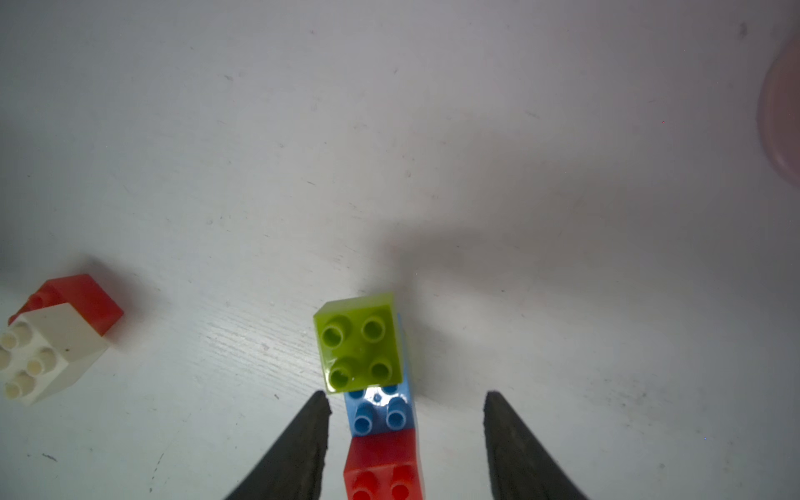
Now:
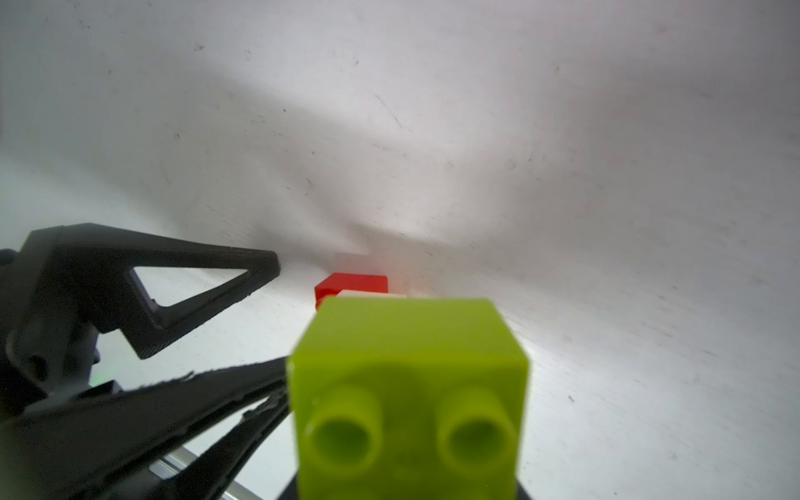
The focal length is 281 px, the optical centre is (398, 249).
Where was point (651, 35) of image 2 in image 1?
[272, 149]
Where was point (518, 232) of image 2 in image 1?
[218, 269]
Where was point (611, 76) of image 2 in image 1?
[256, 170]
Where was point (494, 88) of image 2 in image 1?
[188, 172]
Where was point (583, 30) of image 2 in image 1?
[236, 143]
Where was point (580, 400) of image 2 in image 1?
[282, 397]
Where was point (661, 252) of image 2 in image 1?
[306, 278]
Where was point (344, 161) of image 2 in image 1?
[79, 217]
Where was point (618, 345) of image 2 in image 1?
[297, 347]
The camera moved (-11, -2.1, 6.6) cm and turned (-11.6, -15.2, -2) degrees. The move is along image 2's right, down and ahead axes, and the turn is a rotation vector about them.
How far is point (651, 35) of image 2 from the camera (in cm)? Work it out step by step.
Same point in image 1: (272, 149)
Lens distortion: small, but non-square pixels can throw off triangulation
Depth ≈ 9.2 cm
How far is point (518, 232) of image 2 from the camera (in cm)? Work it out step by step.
Same point in image 1: (218, 269)
Lens distortion: small
Corrected for the turn = (218, 269) rotated by (11.6, 15.2, 2) degrees = (309, 208)
Shift in x = 309 - 518 = -209 px
Pixels from centre = 309 - 398 = -89 px
Depth = (focal length × move right - pixels from centre × move ahead) / shift = (281 × (-11) - (-89) × 6.6) / (-209) = (-3091 - (-587.4)) / (-209) = -2503.6 / (-209) = 12.0 cm
